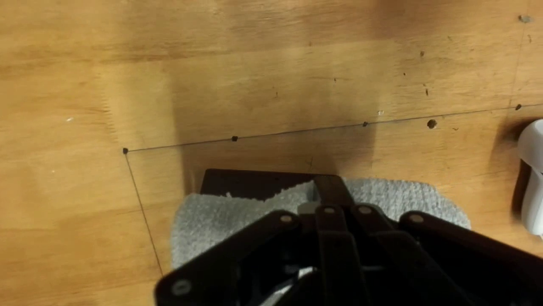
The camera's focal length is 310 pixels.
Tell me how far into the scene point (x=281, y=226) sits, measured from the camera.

Roughly 11.5 centimetres from the viewpoint.

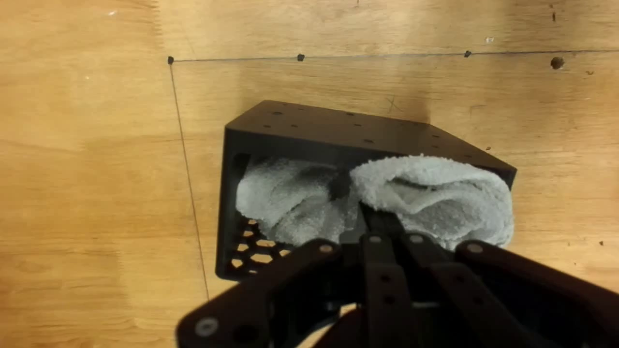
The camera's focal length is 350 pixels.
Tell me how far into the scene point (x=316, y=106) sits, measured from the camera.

Roughly 28.5 centimetres from the viewpoint.

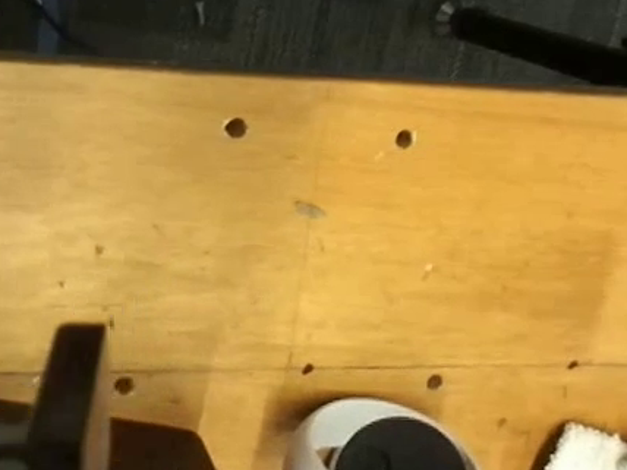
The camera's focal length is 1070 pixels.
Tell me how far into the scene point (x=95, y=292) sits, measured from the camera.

Roughly 47.4 centimetres from the viewpoint.

